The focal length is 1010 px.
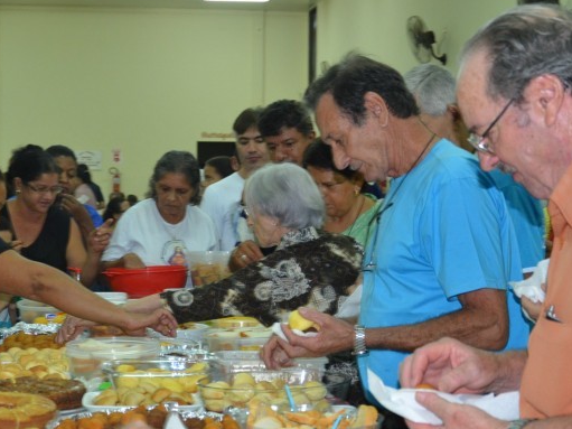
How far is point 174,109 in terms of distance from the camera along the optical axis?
44.5 ft

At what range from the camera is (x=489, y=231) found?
8.58ft

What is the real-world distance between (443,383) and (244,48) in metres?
12.1

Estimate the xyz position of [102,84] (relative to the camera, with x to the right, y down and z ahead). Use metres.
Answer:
(-2.45, -1.73, 13.40)

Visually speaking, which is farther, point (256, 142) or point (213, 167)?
point (213, 167)

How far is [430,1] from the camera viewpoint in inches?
359

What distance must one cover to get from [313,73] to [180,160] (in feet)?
27.3

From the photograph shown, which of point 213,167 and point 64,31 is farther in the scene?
point 64,31

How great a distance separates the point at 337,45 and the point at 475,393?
34.4 ft

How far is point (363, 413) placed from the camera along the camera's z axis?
2112 millimetres

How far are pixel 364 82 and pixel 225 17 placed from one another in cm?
1113

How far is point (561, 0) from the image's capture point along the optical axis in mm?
6495

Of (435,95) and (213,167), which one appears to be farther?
(213,167)

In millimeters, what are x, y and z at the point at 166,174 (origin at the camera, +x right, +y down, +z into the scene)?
(-658, -221, 5512)

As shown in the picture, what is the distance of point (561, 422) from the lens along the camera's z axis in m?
1.51

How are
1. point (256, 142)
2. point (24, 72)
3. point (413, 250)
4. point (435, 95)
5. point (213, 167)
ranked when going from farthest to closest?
point (24, 72) > point (213, 167) > point (256, 142) > point (435, 95) > point (413, 250)

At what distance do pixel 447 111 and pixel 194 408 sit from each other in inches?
62.2

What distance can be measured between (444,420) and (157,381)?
127 cm

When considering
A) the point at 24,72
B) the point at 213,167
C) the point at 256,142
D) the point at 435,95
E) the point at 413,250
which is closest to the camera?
the point at 413,250

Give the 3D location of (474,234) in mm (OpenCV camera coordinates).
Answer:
(477, 52, 2593)

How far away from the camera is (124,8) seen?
524 inches

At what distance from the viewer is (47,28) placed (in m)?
13.2

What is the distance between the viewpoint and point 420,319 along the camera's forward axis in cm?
273
